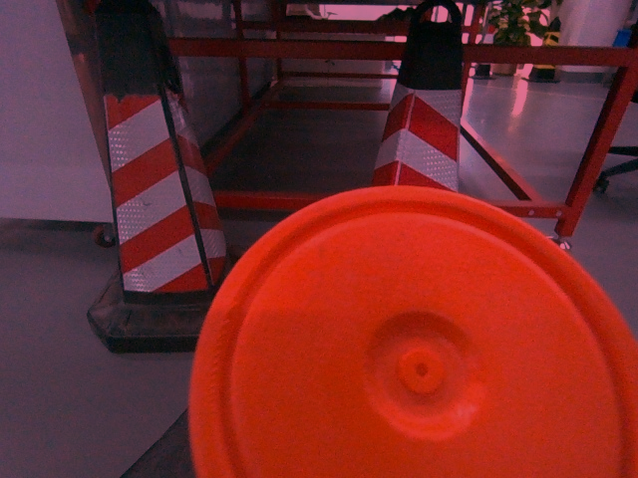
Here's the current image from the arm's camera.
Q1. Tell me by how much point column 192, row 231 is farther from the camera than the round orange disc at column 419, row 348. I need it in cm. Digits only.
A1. 73.8

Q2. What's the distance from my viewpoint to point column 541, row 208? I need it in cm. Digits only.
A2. 122.2

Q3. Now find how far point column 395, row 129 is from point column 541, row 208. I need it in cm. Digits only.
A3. 66.5

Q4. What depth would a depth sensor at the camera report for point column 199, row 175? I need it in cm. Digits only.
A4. 86.0

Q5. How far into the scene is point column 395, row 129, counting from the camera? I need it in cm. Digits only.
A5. 81.6

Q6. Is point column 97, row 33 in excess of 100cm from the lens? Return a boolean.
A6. false

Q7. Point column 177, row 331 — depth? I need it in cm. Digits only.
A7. 85.8

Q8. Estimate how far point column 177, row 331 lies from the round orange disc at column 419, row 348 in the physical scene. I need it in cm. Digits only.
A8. 84.9

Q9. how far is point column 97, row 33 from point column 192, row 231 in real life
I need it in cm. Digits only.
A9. 37.7

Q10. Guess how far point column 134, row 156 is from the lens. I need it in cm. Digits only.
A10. 75.3

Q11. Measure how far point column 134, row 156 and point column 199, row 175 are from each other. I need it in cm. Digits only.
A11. 13.9

